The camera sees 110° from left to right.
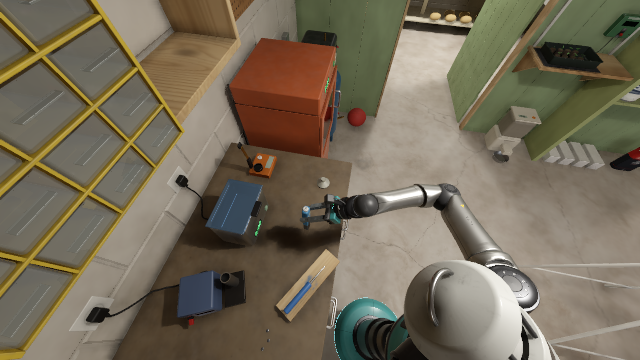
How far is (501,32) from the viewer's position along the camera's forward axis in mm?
1979

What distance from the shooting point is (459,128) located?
8.191ft

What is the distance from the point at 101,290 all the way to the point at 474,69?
3.131 metres

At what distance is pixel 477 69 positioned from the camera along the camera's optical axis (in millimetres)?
2275

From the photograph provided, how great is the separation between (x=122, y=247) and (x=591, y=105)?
305.9cm

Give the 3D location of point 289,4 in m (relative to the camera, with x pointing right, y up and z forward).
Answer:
(-0.228, 1.310, 1.696)

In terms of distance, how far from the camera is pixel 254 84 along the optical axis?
1020 mm

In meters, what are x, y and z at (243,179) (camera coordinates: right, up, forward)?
(-0.359, 0.002, 1.068)

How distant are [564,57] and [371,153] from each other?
1.491 metres

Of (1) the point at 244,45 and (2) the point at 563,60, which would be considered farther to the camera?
(2) the point at 563,60

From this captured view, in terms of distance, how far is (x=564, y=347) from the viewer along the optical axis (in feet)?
4.354

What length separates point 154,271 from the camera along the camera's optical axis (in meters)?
0.831

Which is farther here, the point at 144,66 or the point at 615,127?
the point at 615,127

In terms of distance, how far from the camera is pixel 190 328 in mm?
753

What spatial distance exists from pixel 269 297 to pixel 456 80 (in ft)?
10.040

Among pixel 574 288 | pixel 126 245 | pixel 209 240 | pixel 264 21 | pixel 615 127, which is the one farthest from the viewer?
pixel 615 127

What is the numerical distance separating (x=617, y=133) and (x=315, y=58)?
3.052 m

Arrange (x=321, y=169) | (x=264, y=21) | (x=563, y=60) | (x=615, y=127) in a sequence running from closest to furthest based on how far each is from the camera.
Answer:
(x=321, y=169) → (x=264, y=21) → (x=563, y=60) → (x=615, y=127)

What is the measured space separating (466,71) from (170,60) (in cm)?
287.7

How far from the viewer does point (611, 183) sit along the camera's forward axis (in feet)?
7.038

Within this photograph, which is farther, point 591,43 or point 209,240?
point 591,43

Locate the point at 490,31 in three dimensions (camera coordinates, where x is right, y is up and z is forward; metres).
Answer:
(1.611, 1.403, 2.148)

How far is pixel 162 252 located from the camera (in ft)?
2.803
